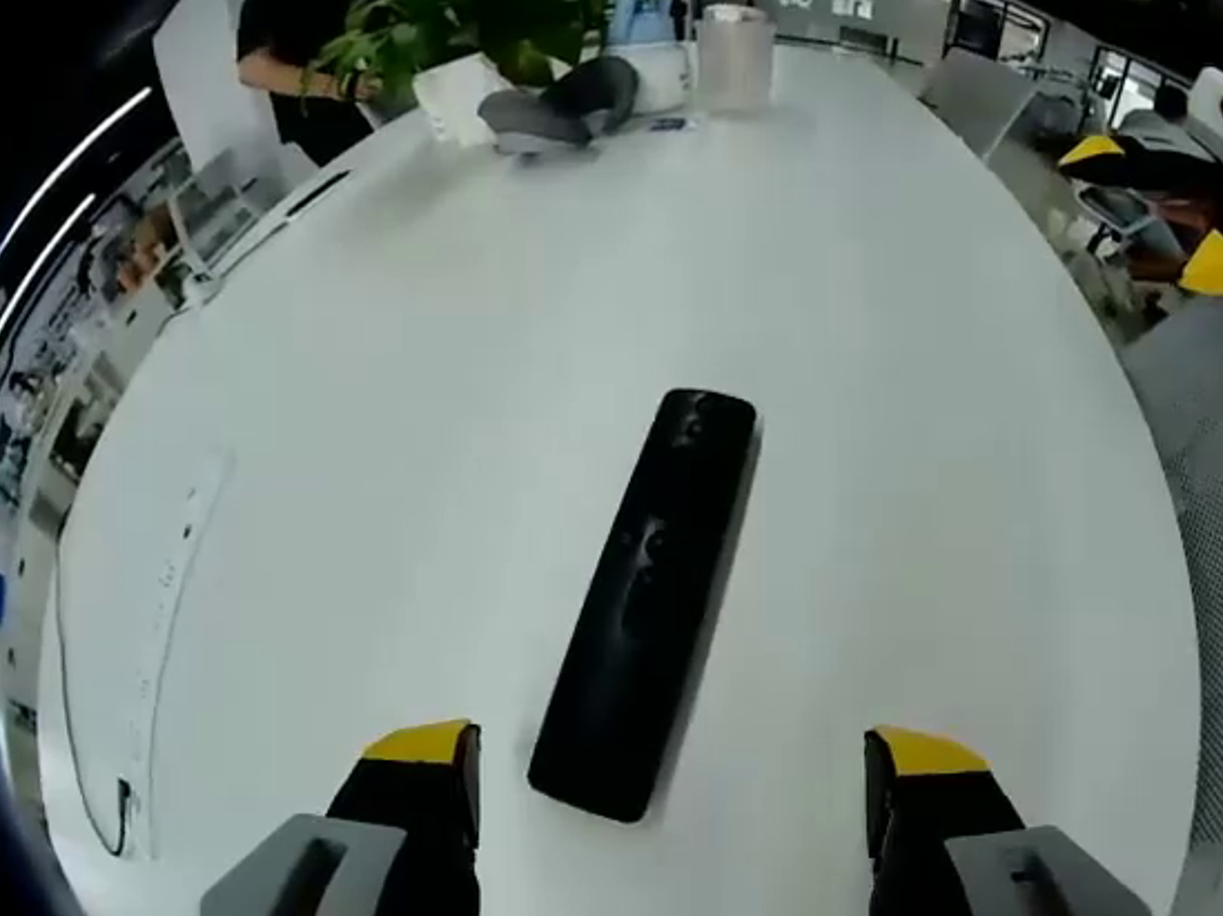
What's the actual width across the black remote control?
37 mm.
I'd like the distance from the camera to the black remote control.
131 mm.
